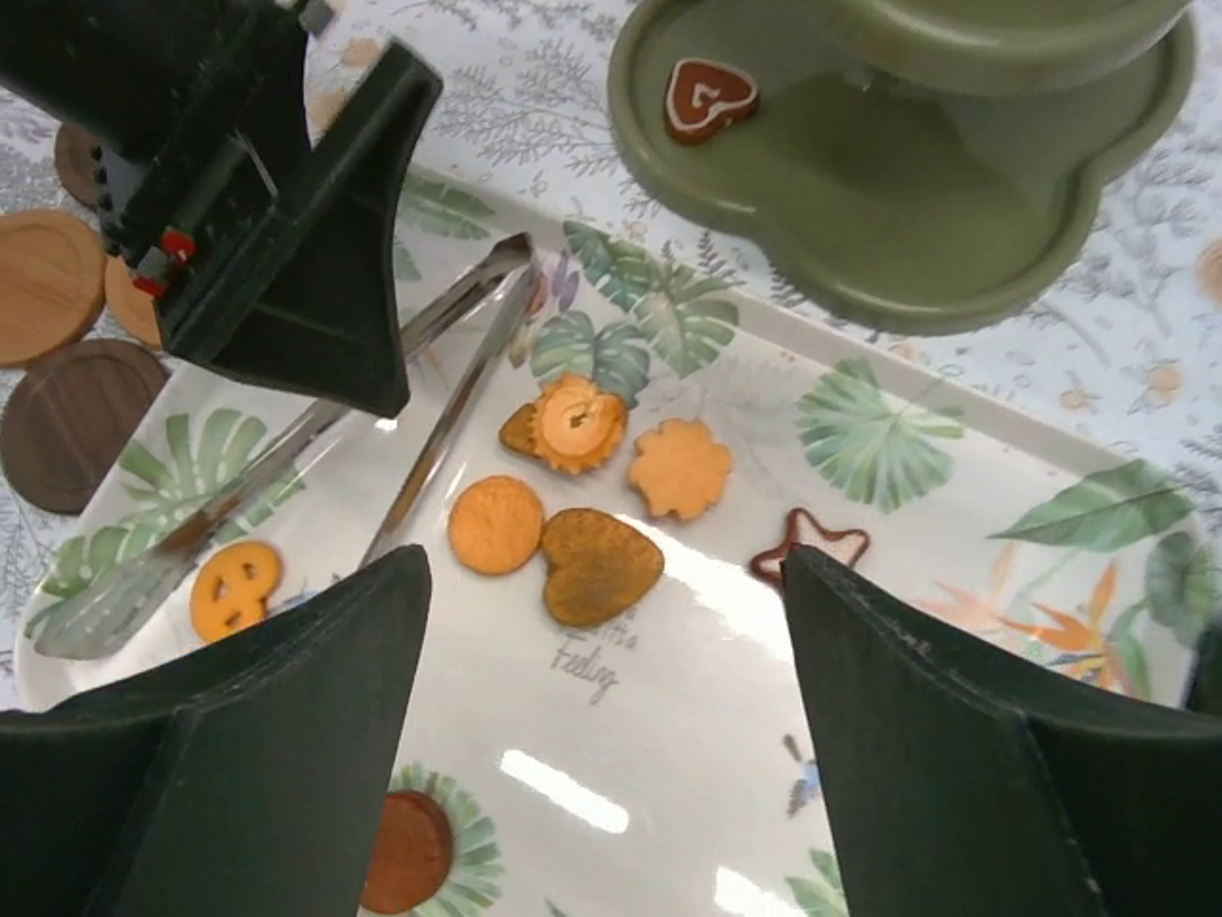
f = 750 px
- width across the orange biscuit located at column 499, row 511: 4 cm.
- the orange biscuit located at column 499, row 511 distance from viewpoint: 33 cm.
